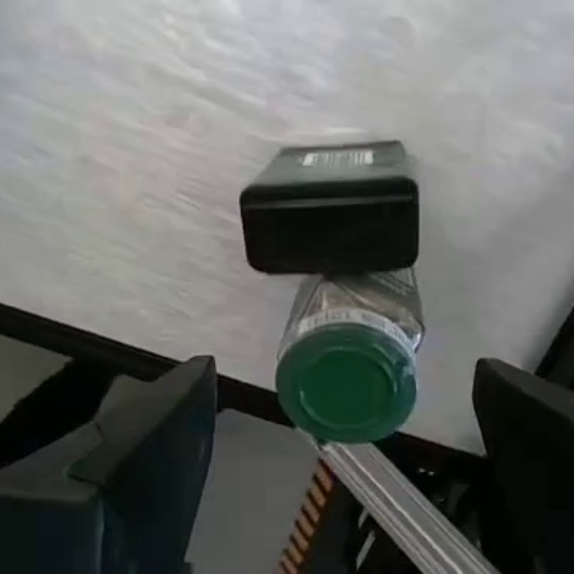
axial distance tip to the black box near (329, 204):
6.8cm
the lid near (346, 369) approach-axis distance ahead of gripper:
4.3cm
sideways and up-down end effector shift to the black box:
Left: 0.2cm, then up: 2.3cm
sideways alignment to the green-lidded jar:
Right: 0.5cm
